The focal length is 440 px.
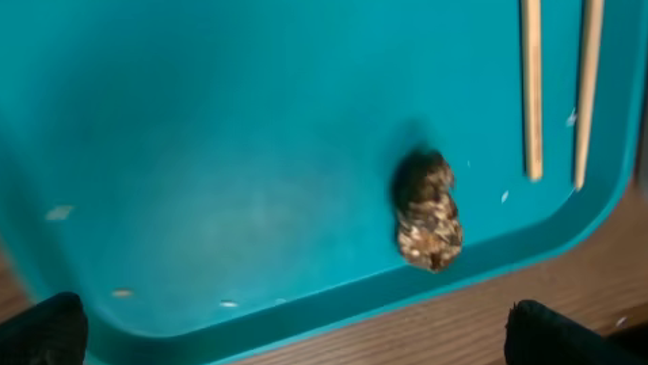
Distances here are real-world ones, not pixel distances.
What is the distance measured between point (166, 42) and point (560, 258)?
0.260 metres

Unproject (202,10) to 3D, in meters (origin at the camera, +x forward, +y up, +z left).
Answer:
(0.169, 0.068, 0.048)

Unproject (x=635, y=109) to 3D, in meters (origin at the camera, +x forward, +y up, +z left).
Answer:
(0.228, 0.037, -0.157)

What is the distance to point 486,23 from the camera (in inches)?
7.97

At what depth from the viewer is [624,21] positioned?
212 mm

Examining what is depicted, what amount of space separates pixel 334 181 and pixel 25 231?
0.138 m

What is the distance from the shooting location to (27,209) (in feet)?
0.591

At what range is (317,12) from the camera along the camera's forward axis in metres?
0.181

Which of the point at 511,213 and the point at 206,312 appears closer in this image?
the point at 206,312

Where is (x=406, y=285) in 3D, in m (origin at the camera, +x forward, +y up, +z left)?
(0.247, -0.056, -0.044)

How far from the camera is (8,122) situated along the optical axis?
0.168 m

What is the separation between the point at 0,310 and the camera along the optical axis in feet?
0.668

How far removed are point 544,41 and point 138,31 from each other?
0.185 metres

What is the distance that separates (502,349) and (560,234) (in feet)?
0.312

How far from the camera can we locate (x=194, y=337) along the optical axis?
0.764ft

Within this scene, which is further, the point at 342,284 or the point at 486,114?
the point at 342,284

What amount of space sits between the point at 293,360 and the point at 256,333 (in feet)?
0.137

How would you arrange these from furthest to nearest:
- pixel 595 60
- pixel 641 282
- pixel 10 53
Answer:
pixel 641 282 → pixel 595 60 → pixel 10 53

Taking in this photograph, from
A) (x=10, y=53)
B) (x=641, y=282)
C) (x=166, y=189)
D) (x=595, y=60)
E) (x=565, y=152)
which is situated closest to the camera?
(x=10, y=53)

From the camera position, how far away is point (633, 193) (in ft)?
0.906

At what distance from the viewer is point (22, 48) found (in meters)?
0.158

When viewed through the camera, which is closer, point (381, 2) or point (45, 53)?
point (45, 53)

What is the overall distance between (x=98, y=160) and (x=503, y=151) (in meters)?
0.198
